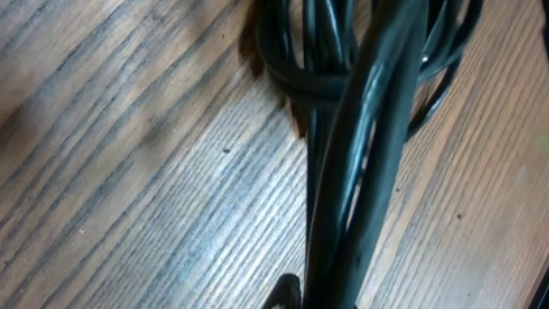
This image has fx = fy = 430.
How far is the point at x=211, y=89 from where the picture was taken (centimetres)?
about 14.6 cm
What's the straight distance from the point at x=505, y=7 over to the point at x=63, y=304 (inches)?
about 9.7 in
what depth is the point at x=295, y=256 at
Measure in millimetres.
about 181 mm
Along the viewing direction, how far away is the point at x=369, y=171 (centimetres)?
about 7.5 cm
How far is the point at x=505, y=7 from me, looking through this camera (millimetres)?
about 222 mm
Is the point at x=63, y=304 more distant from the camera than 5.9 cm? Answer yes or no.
yes
